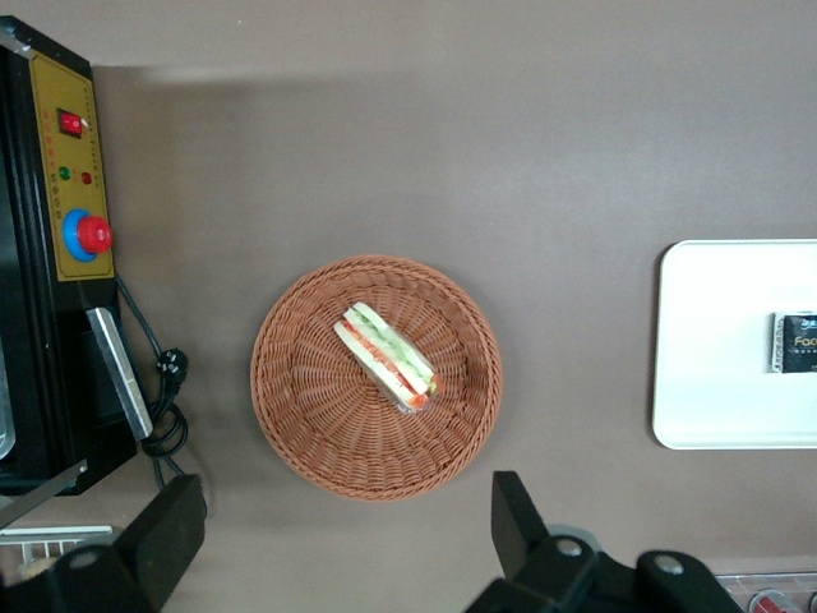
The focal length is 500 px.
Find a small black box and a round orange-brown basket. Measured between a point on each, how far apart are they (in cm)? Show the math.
Small black box: at (794, 341), depth: about 60.0 cm
Round orange-brown basket: at (305, 422), depth: about 62.4 cm
Offset across the image: about 60.9 cm
Depth offset = 62.4 - 60.0 = 2.4 cm
Straight-line distance = sqrt(offset across the image^2 + depth offset^2) = sqrt(60.9^2 + 2.4^2) = 60.9 cm
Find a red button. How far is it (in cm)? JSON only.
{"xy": [95, 234], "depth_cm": 55.6}
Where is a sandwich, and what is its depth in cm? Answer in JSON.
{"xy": [387, 355], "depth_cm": 53.4}
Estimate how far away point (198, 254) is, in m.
0.619
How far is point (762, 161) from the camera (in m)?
0.596
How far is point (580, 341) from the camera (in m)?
0.624
